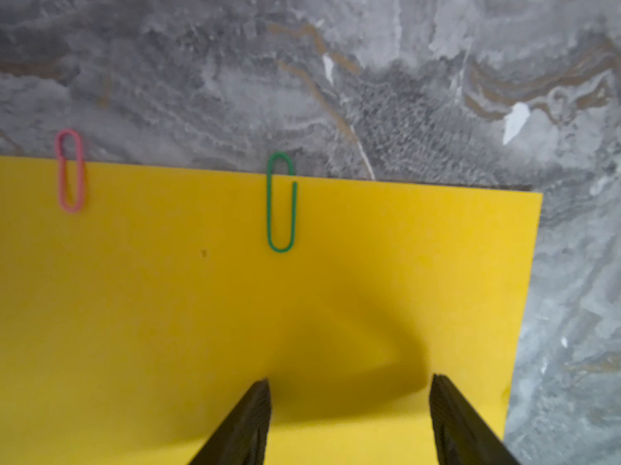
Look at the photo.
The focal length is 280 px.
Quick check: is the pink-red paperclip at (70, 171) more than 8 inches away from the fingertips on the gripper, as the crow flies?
no

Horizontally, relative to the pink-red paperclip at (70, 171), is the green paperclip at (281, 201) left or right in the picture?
right

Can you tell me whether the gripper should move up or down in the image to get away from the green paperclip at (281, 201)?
down

